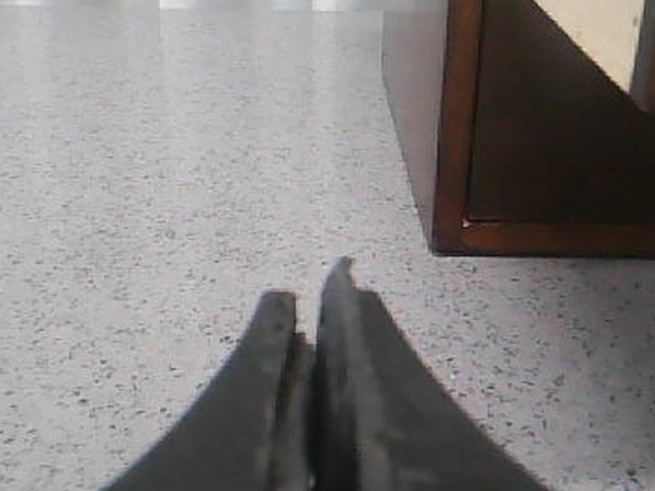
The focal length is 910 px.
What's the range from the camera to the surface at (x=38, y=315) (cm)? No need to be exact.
31 cm

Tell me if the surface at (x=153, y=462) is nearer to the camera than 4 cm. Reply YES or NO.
NO

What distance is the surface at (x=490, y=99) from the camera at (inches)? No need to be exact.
13 in

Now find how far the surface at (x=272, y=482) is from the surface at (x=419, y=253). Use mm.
284 mm

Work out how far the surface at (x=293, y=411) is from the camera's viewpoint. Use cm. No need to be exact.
9 cm

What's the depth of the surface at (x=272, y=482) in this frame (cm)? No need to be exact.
7 cm

